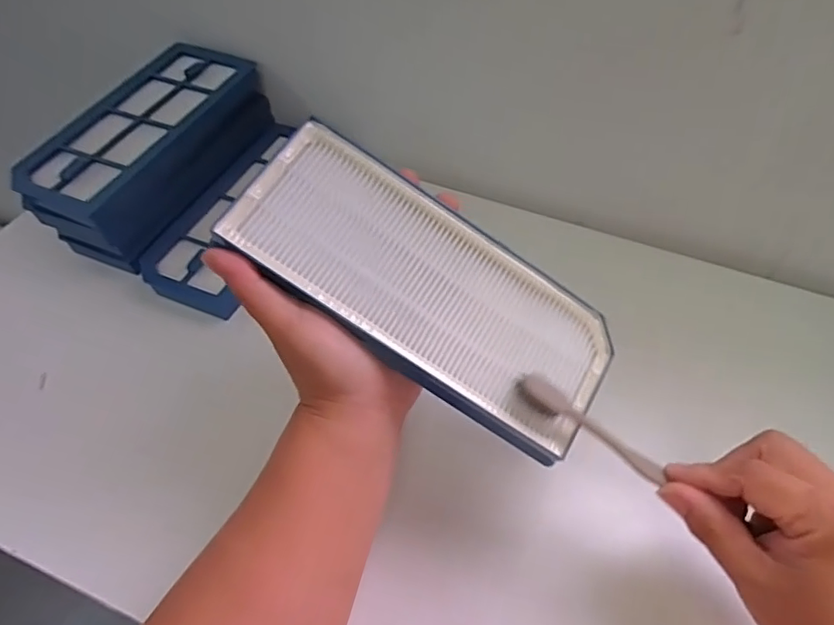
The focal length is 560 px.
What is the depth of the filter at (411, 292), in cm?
28.6
